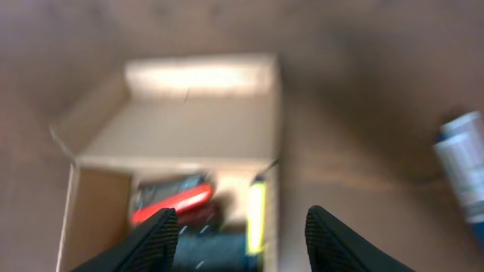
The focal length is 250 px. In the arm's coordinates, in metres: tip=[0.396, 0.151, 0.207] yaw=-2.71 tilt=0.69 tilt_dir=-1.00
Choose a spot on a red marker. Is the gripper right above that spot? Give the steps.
Red marker: at (185, 200)
Spot straight below the gripper: (260, 207)
Error right in the picture ≈ -0.088 m
Error up in the picture ≈ 0.008 m
Picture right, in the arm's axes = (cos(yaw), sin(yaw)) = (cos(-2.71), sin(-2.71)) = (-0.908, -0.418)
Picture up, in the arm's axes = (-sin(yaw), cos(yaw)) = (0.418, -0.908)
Move = error right × picture right + error up × picture up = -0.088 × (-0.908, -0.418) + 0.008 × (0.418, -0.908) = (0.083, 0.030) m
New position = tip + move = (0.396, 0.151) + (0.083, 0.030) = (0.479, 0.181) m
Distance to move = √(0.083² + 0.030²) = 0.088 m
Lined up (within 0.02 m)? 0.088 ≥ 0.02, so no
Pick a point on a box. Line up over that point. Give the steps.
Box: at (178, 116)
Spot straight below the gripper: (260, 207)
Error right in the picture ≈ -0.091 m
Error up in the picture ≈ 0.103 m
Picture right, in the arm's axes = (cos(yaw), sin(yaw)) = (cos(-2.71), sin(-2.71)) = (-0.908, -0.418)
Picture up, in the arm's axes = (-sin(yaw), cos(yaw)) = (0.418, -0.908)
Move = error right × picture right + error up × picture up = -0.091 × (-0.908, -0.418) + 0.103 × (0.418, -0.908) = (0.126, -0.055) m
New position = tip + move = (0.396, 0.151) + (0.126, -0.055) = (0.522, 0.096) m
Distance to move = √(0.126² + (-0.055)²) = 0.137 m
Lined up to begin with (within 0.02 m)? 0.137 ≥ 0.02, so no
